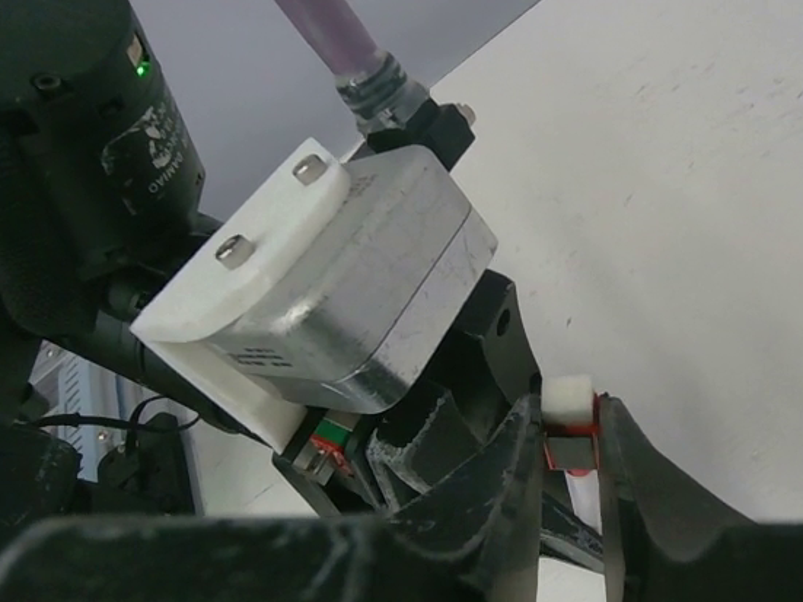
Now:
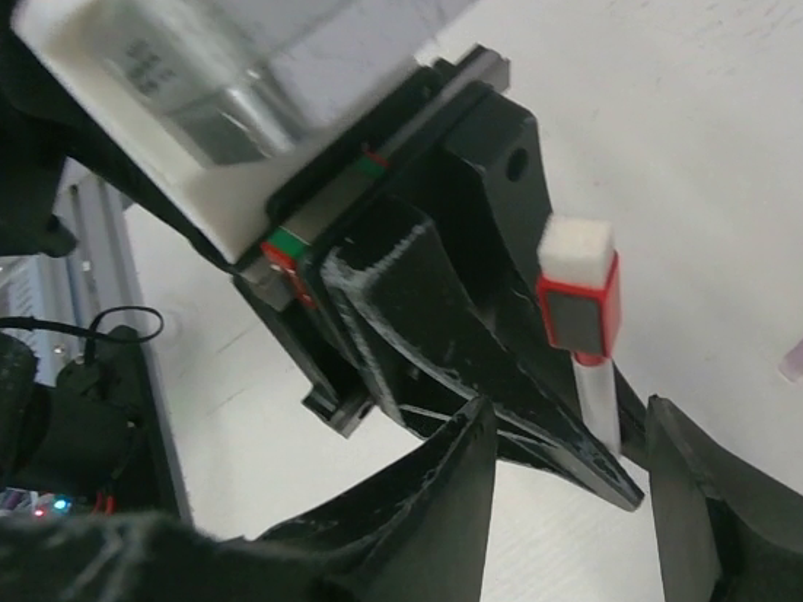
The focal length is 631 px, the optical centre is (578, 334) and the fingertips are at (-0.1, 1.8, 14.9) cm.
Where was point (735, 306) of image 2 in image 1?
[781, 401]
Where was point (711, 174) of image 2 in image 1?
[750, 260]
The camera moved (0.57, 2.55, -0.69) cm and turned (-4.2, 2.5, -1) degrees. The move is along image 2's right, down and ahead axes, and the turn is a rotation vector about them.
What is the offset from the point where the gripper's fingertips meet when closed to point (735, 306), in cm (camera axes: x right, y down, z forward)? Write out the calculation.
Same point in image 1: (781, 401)
Lens distortion: small
Without the rotation = (781, 401) rotated by (4.2, -2.5, 1) degrees = (749, 357)
Parallax in y = 357 - 306 = 51 px
Pixels from centre = 357 - 334 = 23 px
Depth = (focal length * move down - pixels from centre * move ahead) / parallax = (631 * 2.55 - 23 * (-0.69)) / 51 = (1609.05 - (-15.87)) / 51 = 1624.92 / 51 = 31.9 cm
Right of the camera = (x - centre x) * depth / focal length = (735 - 578) * 31.9 / 631 = 7.9 cm
Down from the camera = (y - centre y) * depth / focal length = (306 - 334) * 31.9 / 631 = -1.4 cm
From the fingertips = (right, down, depth) - fingertips = (7.9, -1.4, 31.9) - (-0.1, 1.8, 14.9) = (8.0, -3.2, 17.0) cm
Between the fingers? no
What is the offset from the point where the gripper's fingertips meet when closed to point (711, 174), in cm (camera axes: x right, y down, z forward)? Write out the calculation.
Same point in image 1: (750, 260)
Lens distortion: small
Without the rotation = (750, 260) rotated by (4.2, -2.5, 1) degrees = (724, 216)
Parallax in y = 216 - 174 = 42 px
Pixels from centre = 216 - 334 = -118 px
Depth = (focal length * move down - pixels from centre * move ahead) / parallax = (631 * 2.55 - (-118) * (-0.69)) / 42 = (1609.05 - 81.42) / 42 = 1527.63 / 42 = 36.4 cm
Right of the camera = (x - centre x) * depth / focal length = (711 - 578) * 36.4 / 631 = 7.7 cm
Down from the camera = (y - centre y) * depth / focal length = (174 - 334) * 36.4 / 631 = -9.2 cm
From the fingertips = (right, down, depth) - fingertips = (7.7, -9.2, 36.4) - (-0.1, 1.8, 14.9) = (7.8, -11.0, 21.5) cm
Between the fingers? no
